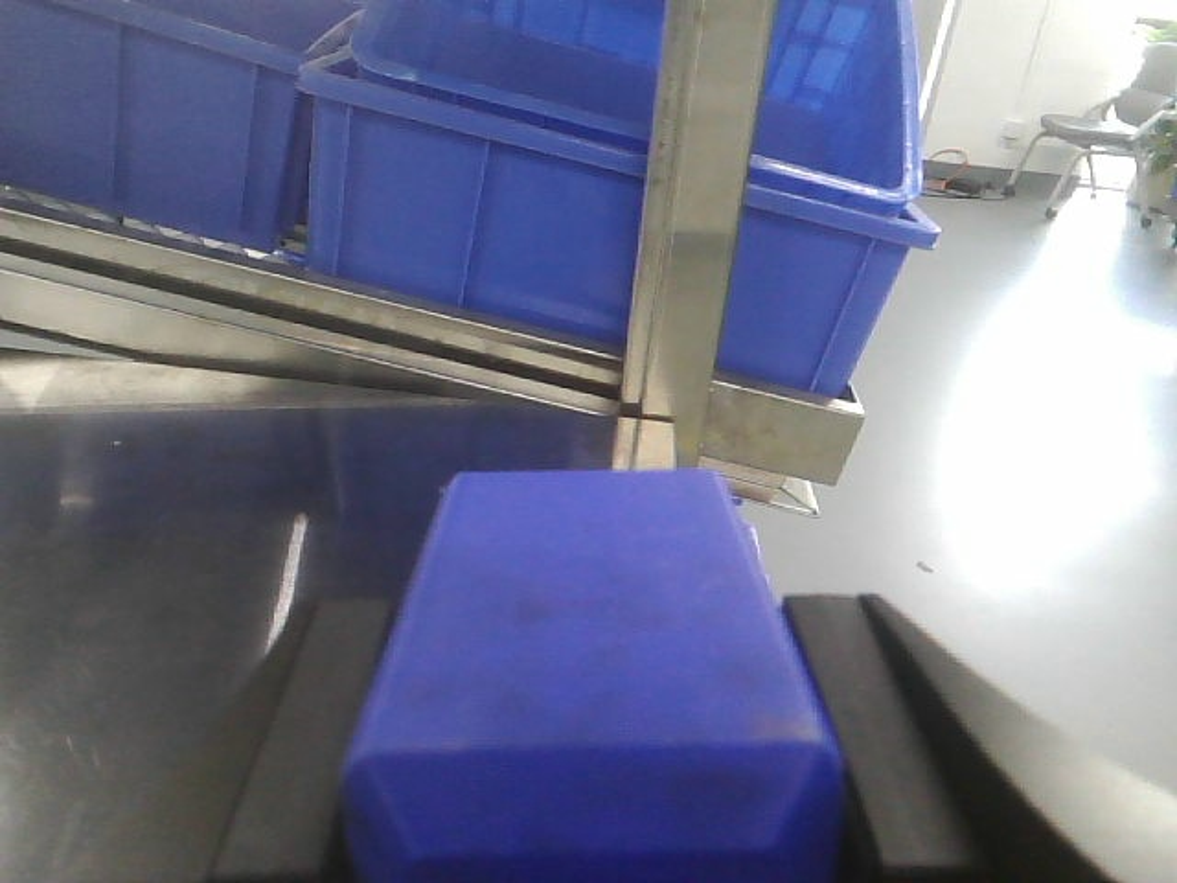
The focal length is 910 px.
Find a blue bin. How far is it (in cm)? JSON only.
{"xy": [594, 709], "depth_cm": 8.0}
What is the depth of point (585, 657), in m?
0.087
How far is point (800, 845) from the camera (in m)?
0.076
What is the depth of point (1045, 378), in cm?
263.6
